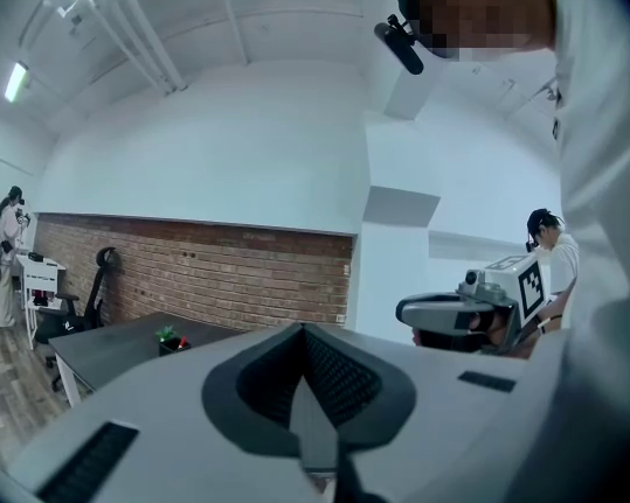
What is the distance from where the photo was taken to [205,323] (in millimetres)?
1016

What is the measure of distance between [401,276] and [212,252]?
1.18m

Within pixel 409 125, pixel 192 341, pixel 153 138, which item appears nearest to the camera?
pixel 192 341

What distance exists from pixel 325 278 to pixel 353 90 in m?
1.48

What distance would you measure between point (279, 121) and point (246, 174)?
0.47m

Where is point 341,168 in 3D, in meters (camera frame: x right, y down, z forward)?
(0.172, -0.509, 1.015)

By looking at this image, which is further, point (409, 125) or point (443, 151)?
point (443, 151)

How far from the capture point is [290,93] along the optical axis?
105.6 cm

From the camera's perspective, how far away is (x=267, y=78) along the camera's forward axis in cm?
106.9

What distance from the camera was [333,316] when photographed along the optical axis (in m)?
1.08

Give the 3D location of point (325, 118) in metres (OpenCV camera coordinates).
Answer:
(0.090, -0.932, 1.045)

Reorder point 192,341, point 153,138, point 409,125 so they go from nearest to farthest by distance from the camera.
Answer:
point 192,341, point 409,125, point 153,138

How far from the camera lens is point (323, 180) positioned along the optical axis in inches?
39.44

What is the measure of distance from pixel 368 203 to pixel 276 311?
2.716 feet

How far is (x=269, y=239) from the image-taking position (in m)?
1.10

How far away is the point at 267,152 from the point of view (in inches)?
39.39

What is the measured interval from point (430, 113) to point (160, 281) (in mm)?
2554

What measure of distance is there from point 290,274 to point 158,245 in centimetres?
104.1

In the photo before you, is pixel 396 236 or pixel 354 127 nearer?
pixel 396 236

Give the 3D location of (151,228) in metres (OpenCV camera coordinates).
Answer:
(-1.280, -0.162, 1.050)

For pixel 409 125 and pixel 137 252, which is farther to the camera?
pixel 137 252

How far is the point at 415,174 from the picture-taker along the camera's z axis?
0.82m

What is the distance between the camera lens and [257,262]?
1.08 metres
